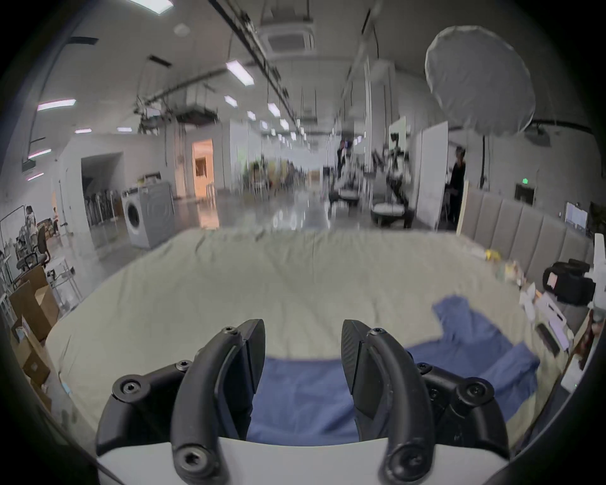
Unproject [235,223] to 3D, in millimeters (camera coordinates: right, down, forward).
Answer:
(-1268, -373, 3213)

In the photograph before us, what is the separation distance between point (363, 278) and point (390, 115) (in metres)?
6.528

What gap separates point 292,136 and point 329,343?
7.603 meters

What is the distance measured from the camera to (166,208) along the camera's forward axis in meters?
2.005

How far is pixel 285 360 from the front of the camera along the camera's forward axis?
0.991 ft

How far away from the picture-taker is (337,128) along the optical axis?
20.181 ft

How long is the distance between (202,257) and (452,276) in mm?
1031

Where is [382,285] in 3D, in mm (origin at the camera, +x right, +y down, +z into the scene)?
(251, 136, 525)

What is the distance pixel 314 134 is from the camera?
6347mm

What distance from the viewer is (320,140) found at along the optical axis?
6427mm

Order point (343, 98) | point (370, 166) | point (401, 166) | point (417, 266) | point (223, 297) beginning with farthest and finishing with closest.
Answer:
point (343, 98) > point (370, 166) > point (401, 166) > point (417, 266) > point (223, 297)

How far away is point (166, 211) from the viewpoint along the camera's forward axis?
6.642 ft

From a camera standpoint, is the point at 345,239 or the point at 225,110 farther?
the point at 225,110

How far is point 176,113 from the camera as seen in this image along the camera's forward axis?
4.247 m

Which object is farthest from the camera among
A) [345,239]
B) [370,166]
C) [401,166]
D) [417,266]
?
[370,166]

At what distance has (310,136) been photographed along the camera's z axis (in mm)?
6401

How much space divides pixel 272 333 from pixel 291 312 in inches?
3.24

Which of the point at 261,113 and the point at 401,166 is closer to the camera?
the point at 401,166

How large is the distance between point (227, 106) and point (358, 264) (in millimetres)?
8108

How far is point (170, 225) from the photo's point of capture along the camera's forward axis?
2124 mm

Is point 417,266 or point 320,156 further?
point 320,156

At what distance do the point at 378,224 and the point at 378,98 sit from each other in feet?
16.261

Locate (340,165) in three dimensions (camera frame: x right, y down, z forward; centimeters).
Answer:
(90.6, -189.3, 406.9)
